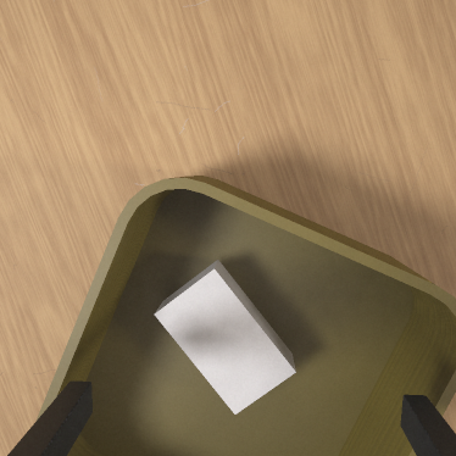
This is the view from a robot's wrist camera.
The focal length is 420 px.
Need depth of the block from the camera. Spell it out.
Seventeen centimetres

Depth of the tray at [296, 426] from the viewer? Spell it out.
Twenty centimetres

What vertical correction in the tool frame aligns the tool tip with the tray? Spell it out.
Four centimetres down

I'm teleoperating. How do I nudge the gripper in its own frame to get to the spot at [401, 226]? Spell it out.
Seven centimetres to the right / five centimetres up / six centimetres forward

Are the gripper and the spot at [293, 70] aligned to within 5 centimetres? Reply YES or NO.
NO

How far away from the viewer does the spot at [293, 70] sit? Spell it out.
Eighteen centimetres

Based on this wrist cam shot, is the tray left of where the TCP is now? Reply YES or NO.
NO

